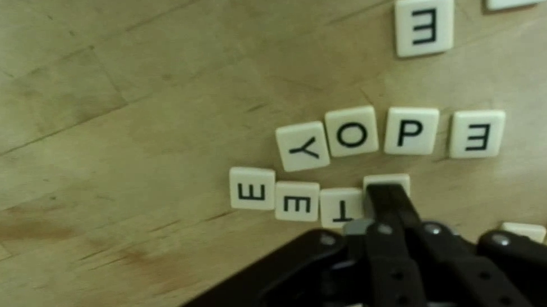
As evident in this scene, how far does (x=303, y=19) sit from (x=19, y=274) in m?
0.19

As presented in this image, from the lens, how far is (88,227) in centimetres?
19.8

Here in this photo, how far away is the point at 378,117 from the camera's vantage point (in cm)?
15.6

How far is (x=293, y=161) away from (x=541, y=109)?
0.10 metres

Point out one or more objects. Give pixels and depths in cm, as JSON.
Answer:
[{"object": "cream letter tile", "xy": [386, 178], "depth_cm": 16.5}]

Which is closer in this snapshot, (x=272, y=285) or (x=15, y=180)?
(x=272, y=285)

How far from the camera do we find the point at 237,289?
0.10 metres

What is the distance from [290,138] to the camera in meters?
0.16

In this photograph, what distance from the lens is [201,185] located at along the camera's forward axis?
0.589 ft

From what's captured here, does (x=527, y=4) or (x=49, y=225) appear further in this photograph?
(x=49, y=225)

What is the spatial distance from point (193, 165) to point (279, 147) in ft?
0.13

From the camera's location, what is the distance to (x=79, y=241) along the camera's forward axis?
0.665ft

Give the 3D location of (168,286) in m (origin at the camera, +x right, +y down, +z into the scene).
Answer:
(-0.053, 0.068, 0.211)

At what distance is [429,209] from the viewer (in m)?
0.17

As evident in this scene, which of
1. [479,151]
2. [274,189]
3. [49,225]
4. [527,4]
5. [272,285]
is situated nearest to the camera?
[272,285]

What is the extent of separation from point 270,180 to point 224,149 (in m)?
0.02

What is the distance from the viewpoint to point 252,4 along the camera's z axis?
0.14 m

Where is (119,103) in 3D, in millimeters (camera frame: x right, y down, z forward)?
(-59, -19, 166)
